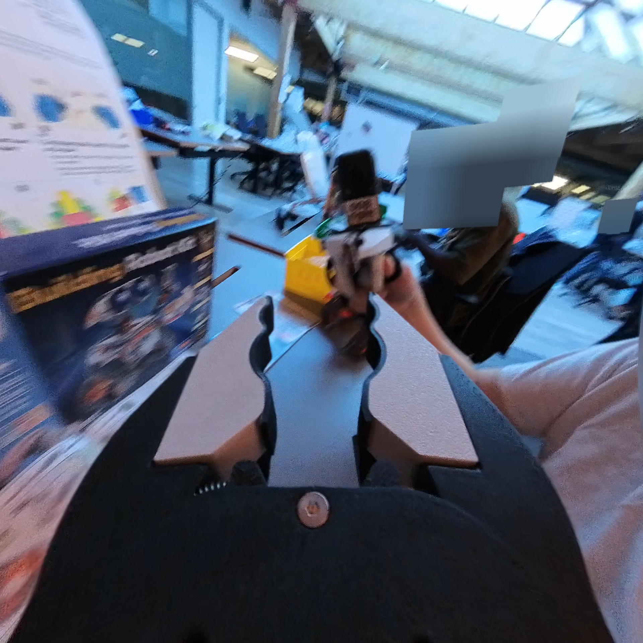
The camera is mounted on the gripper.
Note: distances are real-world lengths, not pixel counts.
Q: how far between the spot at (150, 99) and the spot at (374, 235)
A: 6204 millimeters.
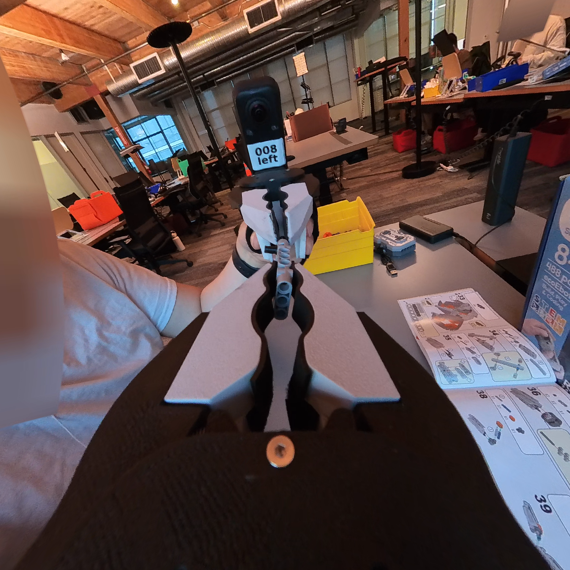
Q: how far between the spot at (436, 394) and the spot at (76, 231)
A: 3620 millimeters.
